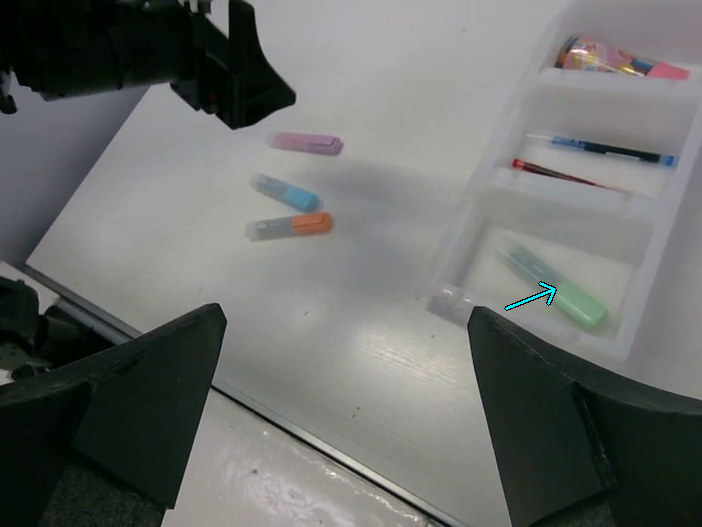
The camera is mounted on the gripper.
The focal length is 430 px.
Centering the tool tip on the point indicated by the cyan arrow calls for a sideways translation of 18.3 cm right.
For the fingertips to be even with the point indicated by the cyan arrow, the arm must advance 15.4 cm.
